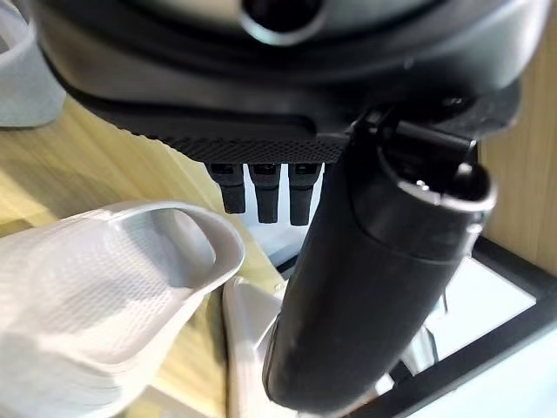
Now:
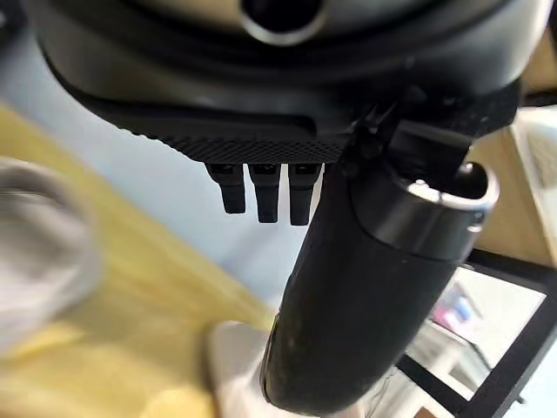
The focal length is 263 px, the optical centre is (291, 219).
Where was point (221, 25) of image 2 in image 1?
on the gripper
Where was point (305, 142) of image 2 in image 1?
on the gripper
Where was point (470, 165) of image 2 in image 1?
on the gripper
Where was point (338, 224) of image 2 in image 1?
on the gripper
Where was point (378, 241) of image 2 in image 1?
on the gripper
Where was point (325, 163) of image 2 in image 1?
on the gripper
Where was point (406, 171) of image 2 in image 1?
on the gripper
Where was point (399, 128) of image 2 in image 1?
on the gripper
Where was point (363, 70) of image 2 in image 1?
on the gripper
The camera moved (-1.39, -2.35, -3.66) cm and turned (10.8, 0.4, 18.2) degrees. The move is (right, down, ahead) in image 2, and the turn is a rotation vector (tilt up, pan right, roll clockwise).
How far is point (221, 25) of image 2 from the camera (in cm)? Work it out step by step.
Same point in image 1: it moves with the camera, so can't triangulate
Depth ≈ 4.1 cm
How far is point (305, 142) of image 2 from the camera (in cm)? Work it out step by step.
Same point in image 1: it moves with the camera, so can't triangulate
Depth ≈ 6.6 cm
